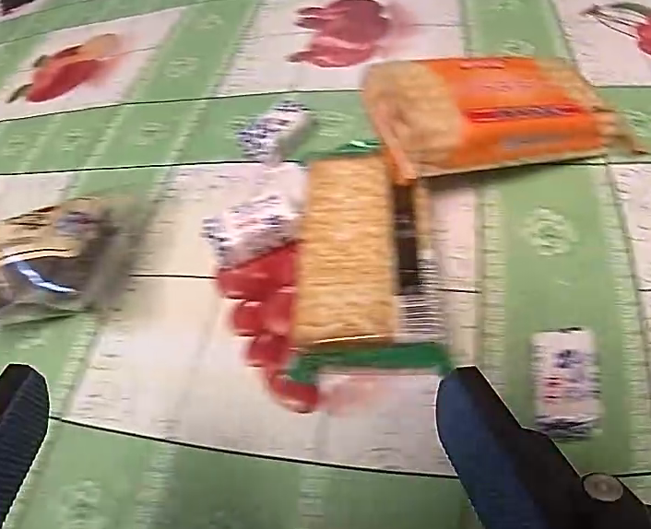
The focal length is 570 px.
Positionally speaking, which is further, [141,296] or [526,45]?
[526,45]

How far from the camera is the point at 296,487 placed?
161 millimetres

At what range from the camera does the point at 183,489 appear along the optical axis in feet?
0.537

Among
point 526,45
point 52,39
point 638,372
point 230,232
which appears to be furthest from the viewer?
point 52,39

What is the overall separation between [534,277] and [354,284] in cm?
6.8

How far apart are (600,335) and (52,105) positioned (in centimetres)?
34.2

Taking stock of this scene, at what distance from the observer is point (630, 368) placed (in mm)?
167

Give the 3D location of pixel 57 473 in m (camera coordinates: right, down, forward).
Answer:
(-0.089, 0.074, 0.171)

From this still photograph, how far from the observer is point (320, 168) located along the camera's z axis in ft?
0.723

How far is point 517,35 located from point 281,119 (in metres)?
0.157

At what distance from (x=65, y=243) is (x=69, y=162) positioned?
0.386ft

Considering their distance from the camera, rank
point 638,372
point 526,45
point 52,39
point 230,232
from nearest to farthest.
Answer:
1. point 638,372
2. point 230,232
3. point 526,45
4. point 52,39

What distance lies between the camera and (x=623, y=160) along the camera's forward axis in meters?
0.225

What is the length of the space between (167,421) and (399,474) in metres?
0.078

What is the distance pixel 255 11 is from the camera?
0.367 m

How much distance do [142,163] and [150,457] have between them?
157 mm

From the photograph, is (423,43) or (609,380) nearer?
(609,380)

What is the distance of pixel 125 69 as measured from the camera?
344 millimetres

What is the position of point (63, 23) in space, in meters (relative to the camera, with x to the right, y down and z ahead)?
(-0.230, -0.215, 0.434)

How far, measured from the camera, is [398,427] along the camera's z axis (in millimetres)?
170

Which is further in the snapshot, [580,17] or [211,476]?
[580,17]

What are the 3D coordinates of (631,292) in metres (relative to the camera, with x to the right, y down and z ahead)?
(0.111, 0.012, 0.185)

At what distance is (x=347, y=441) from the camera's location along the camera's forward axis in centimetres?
16.9
